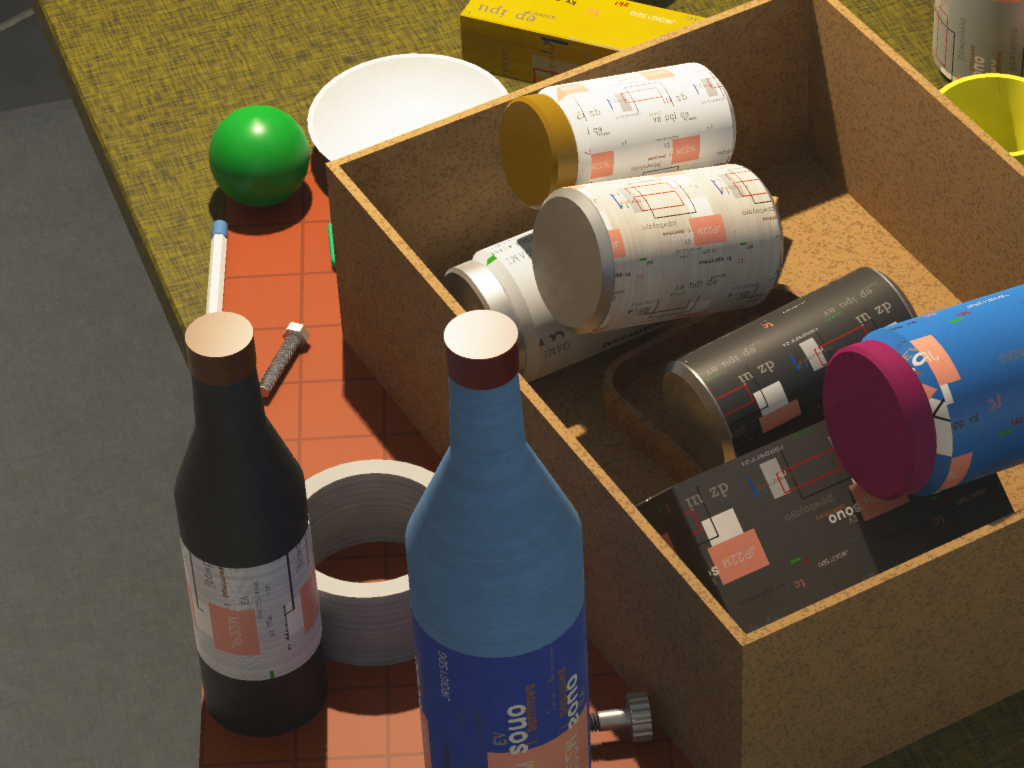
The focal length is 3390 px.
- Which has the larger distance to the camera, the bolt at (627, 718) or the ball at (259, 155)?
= ball
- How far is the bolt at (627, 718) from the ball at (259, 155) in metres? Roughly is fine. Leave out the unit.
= 0.4
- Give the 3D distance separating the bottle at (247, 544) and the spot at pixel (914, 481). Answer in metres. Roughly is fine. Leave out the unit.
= 0.3
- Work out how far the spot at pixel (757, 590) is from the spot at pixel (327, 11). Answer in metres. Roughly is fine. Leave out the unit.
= 0.6
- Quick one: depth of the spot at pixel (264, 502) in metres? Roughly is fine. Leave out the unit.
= 1.5
